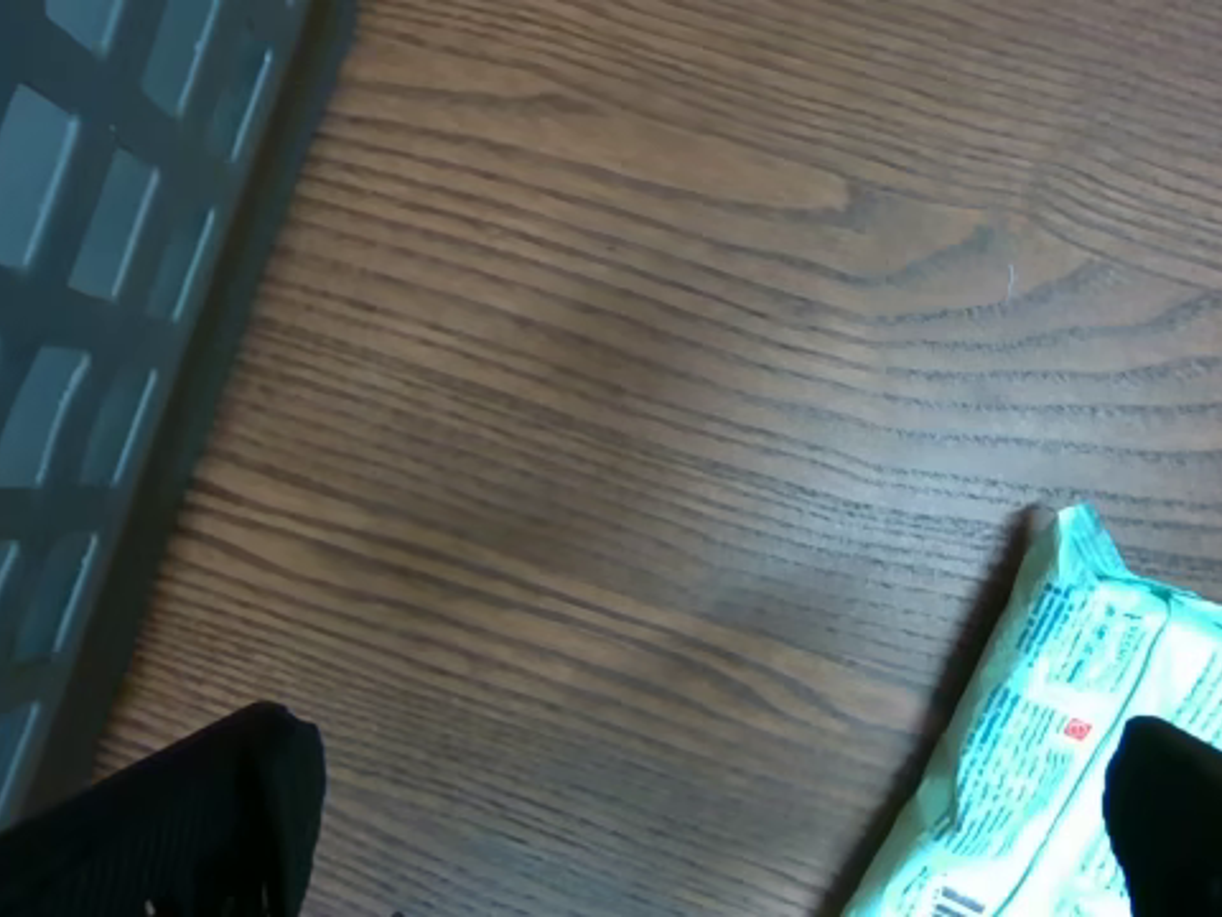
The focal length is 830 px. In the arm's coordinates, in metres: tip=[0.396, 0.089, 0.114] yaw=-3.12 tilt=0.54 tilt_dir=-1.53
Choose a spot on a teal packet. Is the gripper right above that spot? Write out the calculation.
Teal packet: pixel (1113, 648)
Where the gripper would land: (707, 630)
Error right in the image ≈ 0.090 m
Error up in the image ≈ 0.000 m
Image right, in the arm's axes = (cos(yaw), sin(yaw)) = (cos(-3.12), sin(-3.12)) = (-1.000, -0.022)
Image up, in the arm's axes = (-sin(yaw), cos(yaw)) = (0.022, -1.000)
Move = error right × image right + error up × image up = 0.090 × (-1.000, -0.022) + 0.000 × (0.022, -1.000) = (-0.090, -0.002) m
Goal = tip + move = (0.396, 0.089) + (-0.090, -0.002) = (0.306, 0.087) m
Distance to move = √((-0.090)² + (-0.002)²) = 0.090 m
Lined up (within 0.02 m)? 0.090 ≥ 0.02, so no
